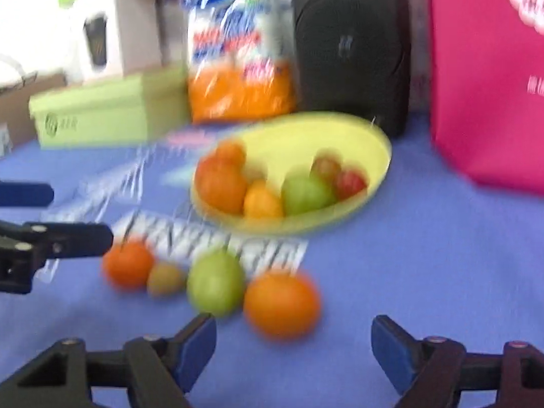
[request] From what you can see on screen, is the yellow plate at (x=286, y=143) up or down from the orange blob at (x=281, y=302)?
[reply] up
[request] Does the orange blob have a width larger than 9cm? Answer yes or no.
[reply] No
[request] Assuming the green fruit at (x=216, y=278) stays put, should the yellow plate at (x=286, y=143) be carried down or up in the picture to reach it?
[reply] down
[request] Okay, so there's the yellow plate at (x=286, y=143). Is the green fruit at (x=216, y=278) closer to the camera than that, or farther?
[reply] closer
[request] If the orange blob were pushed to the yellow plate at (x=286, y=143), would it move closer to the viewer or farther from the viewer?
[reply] farther
